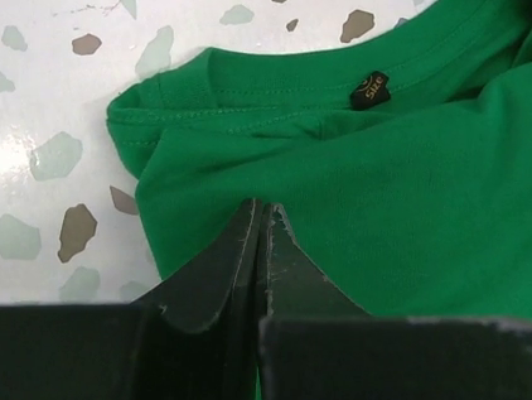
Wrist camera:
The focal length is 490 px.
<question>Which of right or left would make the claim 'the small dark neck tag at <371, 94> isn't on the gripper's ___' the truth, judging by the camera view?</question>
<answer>left</answer>
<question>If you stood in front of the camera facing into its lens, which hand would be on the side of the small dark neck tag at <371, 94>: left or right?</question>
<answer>left</answer>
